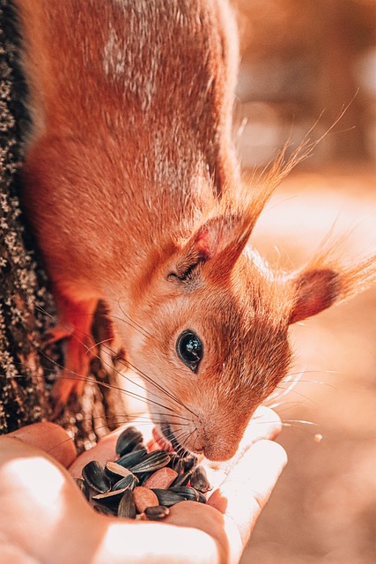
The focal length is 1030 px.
[request] distance from camera to the striped seed shell @ (x=151, y=462), in centimeters?
[reply] It's 35.7 centimeters away.
[request] If I'm looking through this camera, how far away is the pile of sunflower seeds @ (x=142, y=481), in centimeters?
[reply] 35.0 centimeters or so.
[request] What depth would a depth sensor at the camera report for the spot at pixel (x=88, y=24), in centimeters?
[reply] I'd estimate 37.6 centimeters.
[request] Now find how far the pile of sunflower seeds @ (x=142, y=481) is from the striped seed shell @ (x=151, y=462). Answer in centimeters.
[reply] About 0.9 centimeters apart.
[request] Would you say the spot at pixel (x=255, y=201) sits under 20 centimeters away from the camera? Yes or no?
[reply] no
[request] Estimate depth: the spot at pixel (x=183, y=21). Answer in centimeters.
[reply] 38.9 centimeters, roughly.
[request] Calculate the distance from the spot at pixel (x=183, y=21) to the spot at pixel (x=120, y=138). Answer in centimeters.
[reply] 5.1 centimeters or so.
